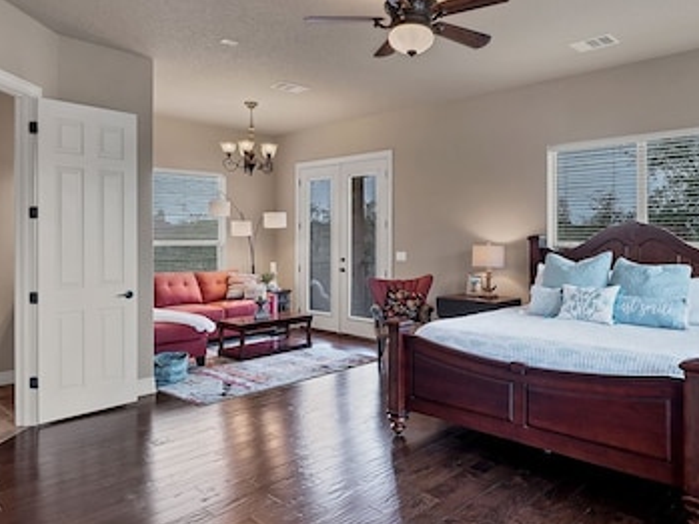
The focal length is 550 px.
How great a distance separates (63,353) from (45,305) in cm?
38

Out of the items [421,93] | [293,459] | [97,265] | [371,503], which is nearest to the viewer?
[371,503]

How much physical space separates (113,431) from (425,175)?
4.19 meters

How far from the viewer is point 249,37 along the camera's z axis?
4421 mm

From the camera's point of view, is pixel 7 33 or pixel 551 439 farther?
pixel 7 33

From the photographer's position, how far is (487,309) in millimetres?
5350

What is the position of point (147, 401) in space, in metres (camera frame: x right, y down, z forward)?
(-1.65, 1.15, 4.89)

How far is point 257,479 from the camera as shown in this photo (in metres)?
3.23

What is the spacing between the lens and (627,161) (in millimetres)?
4779

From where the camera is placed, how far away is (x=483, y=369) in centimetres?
338

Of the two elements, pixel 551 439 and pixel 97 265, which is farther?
pixel 97 265

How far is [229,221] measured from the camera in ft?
27.4

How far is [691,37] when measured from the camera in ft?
13.1

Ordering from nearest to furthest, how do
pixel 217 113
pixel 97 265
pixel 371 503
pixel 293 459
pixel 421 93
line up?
1. pixel 371 503
2. pixel 293 459
3. pixel 97 265
4. pixel 421 93
5. pixel 217 113

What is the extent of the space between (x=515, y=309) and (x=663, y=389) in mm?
2239

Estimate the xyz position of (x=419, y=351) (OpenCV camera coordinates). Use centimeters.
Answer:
(50, 61, 382)

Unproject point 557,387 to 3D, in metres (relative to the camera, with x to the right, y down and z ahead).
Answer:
(1.17, 0.70, 2.98)

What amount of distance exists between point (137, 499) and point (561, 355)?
2394 millimetres

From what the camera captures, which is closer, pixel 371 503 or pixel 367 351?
pixel 371 503

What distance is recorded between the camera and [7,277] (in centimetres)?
566

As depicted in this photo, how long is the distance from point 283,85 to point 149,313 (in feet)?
8.52

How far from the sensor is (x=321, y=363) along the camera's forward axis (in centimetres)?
600

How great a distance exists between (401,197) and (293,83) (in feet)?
6.56
